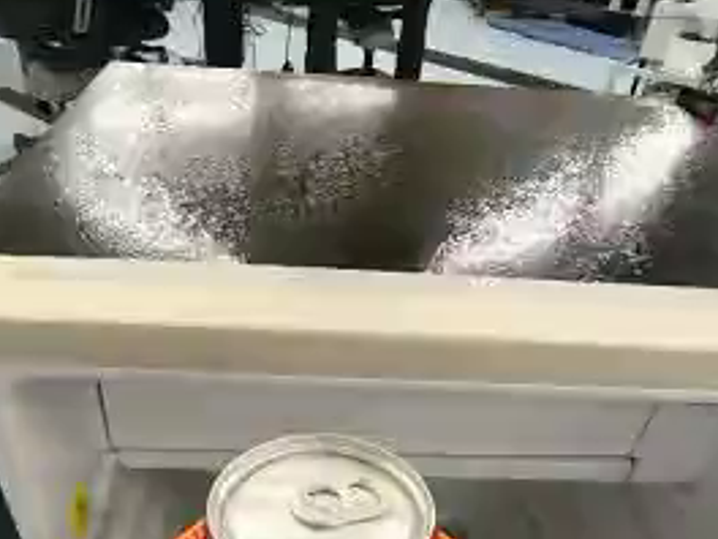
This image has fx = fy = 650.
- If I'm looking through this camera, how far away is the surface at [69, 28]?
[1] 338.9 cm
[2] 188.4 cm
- [2] 188.4 cm
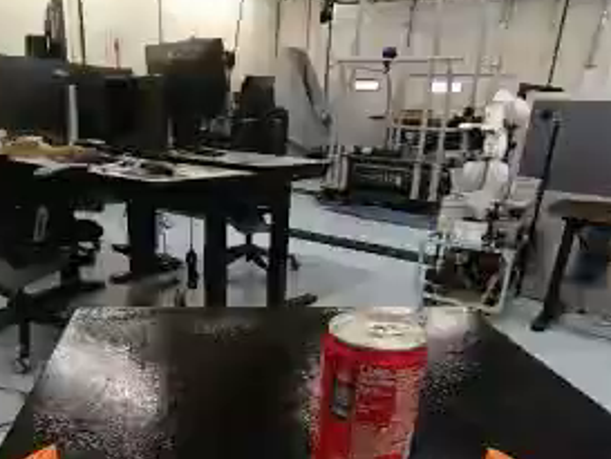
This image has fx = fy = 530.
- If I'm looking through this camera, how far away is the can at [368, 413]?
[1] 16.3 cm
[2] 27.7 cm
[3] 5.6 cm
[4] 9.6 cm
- [2] 27.7 cm
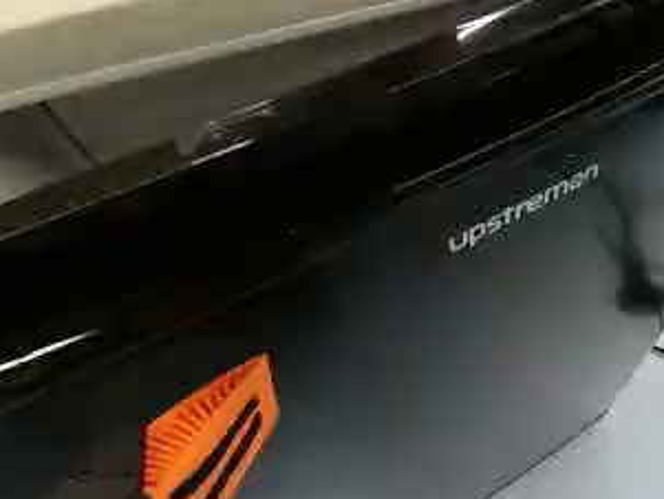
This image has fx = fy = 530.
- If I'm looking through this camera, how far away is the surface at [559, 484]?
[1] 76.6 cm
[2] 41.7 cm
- [1] 76.6 cm
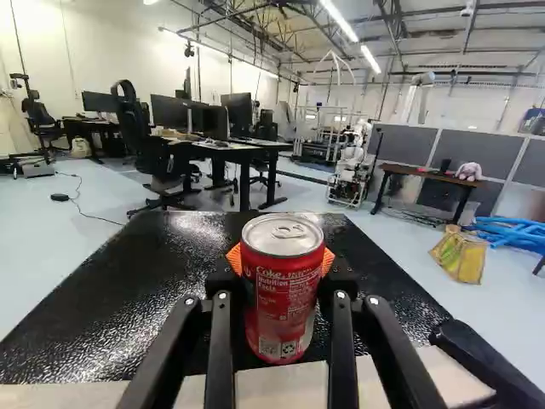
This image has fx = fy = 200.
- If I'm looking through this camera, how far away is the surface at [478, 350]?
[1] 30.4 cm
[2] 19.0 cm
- [2] 19.0 cm
